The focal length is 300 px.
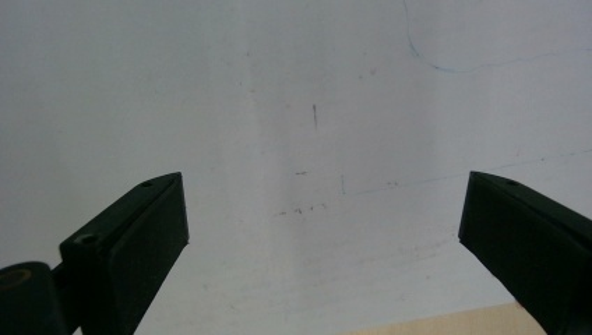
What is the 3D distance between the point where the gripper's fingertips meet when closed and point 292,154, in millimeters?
91

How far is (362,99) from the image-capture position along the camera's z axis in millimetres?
195

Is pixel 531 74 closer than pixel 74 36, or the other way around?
pixel 74 36

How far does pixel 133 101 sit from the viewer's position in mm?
185

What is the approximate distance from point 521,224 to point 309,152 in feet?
0.457

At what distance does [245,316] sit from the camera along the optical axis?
23.7 cm

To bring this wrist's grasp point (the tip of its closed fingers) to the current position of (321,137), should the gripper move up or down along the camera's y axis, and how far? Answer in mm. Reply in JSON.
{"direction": "up", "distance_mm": 26}

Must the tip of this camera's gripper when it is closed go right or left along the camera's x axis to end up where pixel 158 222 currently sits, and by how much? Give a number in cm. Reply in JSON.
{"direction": "left", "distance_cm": 4.3}

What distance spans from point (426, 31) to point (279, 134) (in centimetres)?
11.1

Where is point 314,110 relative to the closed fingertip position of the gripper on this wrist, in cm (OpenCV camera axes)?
(0.4, -4.3, 8.2)

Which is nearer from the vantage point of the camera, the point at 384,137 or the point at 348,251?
the point at 384,137

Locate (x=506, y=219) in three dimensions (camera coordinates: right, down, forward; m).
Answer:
(0.055, 0.014, 0.078)

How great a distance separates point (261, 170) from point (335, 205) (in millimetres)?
58

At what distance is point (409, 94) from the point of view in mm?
196

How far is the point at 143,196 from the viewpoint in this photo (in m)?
0.076

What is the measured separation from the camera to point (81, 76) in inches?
7.02

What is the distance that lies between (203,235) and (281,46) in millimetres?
137

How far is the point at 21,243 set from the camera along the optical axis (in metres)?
0.206

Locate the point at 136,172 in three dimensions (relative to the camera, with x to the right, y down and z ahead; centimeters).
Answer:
(-10.4, 0.3, 19.7)

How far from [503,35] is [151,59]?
218mm

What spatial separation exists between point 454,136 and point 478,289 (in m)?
0.134

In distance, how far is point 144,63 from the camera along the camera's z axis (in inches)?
7.04

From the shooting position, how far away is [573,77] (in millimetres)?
201

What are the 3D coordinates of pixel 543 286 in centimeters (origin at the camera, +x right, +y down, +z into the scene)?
(5.6, 2.7, 6.8)

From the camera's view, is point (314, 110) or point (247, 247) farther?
point (247, 247)
